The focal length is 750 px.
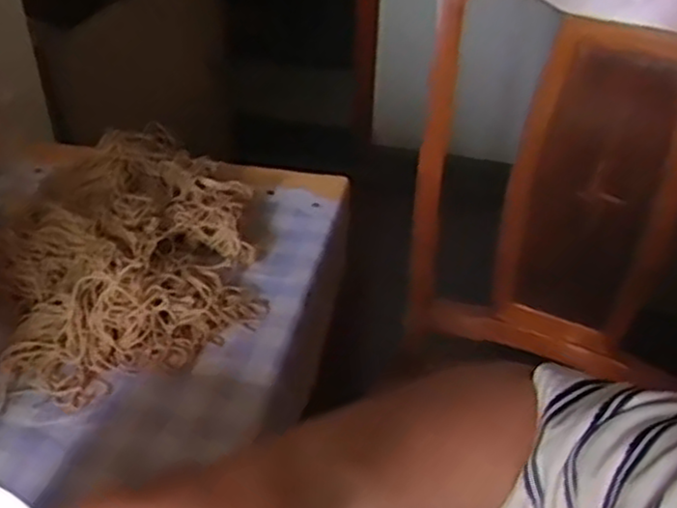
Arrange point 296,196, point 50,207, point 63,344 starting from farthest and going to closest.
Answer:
point 296,196 > point 50,207 > point 63,344

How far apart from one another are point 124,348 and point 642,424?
41.2 cm

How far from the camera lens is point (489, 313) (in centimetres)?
105.6

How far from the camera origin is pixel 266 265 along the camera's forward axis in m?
0.747

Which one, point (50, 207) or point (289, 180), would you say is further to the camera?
point (289, 180)

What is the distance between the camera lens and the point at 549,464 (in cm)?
37.4

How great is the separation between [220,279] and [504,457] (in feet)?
1.171

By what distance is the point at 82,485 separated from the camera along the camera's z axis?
1.739 ft

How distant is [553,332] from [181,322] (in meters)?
0.566

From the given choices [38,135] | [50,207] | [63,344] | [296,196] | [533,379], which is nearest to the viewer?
[533,379]

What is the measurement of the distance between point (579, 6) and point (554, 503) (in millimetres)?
731

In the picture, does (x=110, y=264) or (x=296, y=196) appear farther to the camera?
(x=296, y=196)

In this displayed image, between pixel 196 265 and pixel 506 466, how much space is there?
0.384 meters

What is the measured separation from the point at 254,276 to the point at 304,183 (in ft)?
0.588

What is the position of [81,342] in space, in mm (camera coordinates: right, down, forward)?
(-214, 74, 616)

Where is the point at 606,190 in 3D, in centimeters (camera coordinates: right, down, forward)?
(33.9, -8.0, 95.6)

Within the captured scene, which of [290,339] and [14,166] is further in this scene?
[14,166]

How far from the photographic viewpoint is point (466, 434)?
394mm

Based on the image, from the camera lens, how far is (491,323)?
3.452 ft

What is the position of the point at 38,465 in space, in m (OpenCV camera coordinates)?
(-0.221, 0.156, 0.543)

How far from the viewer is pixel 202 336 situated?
0.648 metres

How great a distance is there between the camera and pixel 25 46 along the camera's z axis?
1.150 m

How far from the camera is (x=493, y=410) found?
15.87 inches
